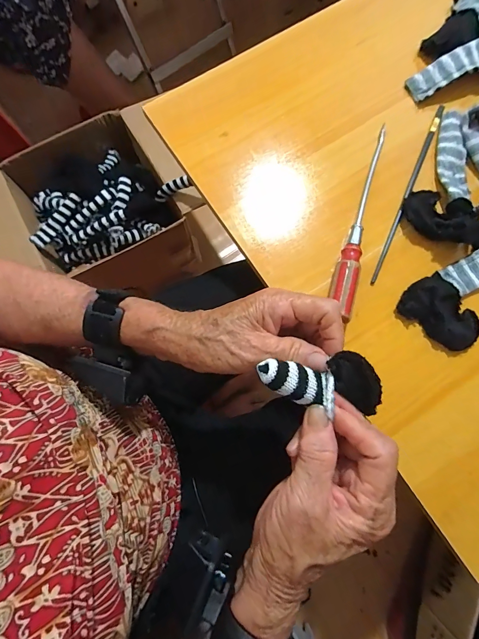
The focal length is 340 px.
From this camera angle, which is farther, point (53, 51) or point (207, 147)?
point (53, 51)

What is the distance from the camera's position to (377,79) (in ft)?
1.380

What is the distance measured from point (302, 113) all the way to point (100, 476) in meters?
0.439

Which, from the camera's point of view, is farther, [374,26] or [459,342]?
[374,26]

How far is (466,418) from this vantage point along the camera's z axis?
1.064ft

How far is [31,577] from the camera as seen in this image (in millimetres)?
201

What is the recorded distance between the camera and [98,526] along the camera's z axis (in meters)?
0.247

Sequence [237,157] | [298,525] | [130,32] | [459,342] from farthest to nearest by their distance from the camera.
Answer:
1. [130,32]
2. [237,157]
3. [459,342]
4. [298,525]

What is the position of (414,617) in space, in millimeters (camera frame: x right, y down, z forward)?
(353, 600, 678)

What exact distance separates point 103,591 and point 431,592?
68.9 cm

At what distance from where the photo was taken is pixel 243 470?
14.86 inches

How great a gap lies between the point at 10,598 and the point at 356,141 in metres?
0.497

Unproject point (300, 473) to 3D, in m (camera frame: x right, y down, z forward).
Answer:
(0.038, 0.095, 0.207)

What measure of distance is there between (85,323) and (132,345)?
4.3cm

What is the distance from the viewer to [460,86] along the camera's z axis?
40.3 cm

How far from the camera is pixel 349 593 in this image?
0.741 metres

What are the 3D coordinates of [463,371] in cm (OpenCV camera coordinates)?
(22.3, 5.2, 33.4)

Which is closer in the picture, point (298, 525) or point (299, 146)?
point (298, 525)

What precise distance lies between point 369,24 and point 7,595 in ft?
2.180

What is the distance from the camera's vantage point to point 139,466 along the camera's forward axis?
30.7 cm

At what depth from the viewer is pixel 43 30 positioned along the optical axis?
2.091 ft

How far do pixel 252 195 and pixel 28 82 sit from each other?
1.241 m

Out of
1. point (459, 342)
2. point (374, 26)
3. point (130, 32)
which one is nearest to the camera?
point (459, 342)
